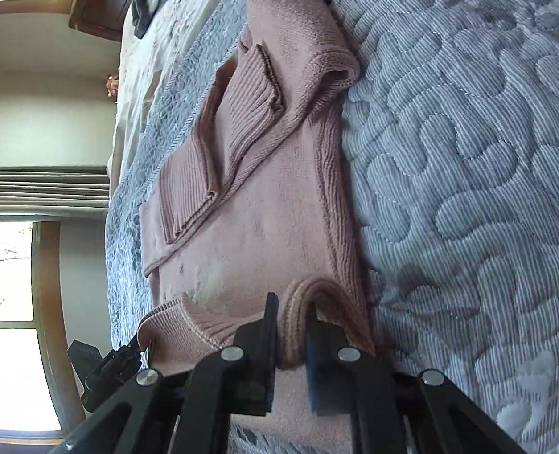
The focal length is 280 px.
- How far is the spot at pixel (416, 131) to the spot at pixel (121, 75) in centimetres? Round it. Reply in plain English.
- Between the spot at pixel (416, 131) and the spot at pixel (121, 75), the distance is 158 cm.
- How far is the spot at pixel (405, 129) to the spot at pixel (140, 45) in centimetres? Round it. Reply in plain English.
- Between the spot at pixel (405, 129) and the spot at pixel (140, 45), the distance is 129 cm.
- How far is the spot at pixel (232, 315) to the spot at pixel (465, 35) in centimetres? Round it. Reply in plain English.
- Between the spot at pixel (232, 315) and the spot at pixel (465, 35), the distance is 27 cm.
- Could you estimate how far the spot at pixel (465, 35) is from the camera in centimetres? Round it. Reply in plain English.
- The spot at pixel (465, 35) is at a depth of 8 cm.
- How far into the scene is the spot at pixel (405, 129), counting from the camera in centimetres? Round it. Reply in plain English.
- The distance from the camera to the spot at pixel (405, 129) is 11 cm.
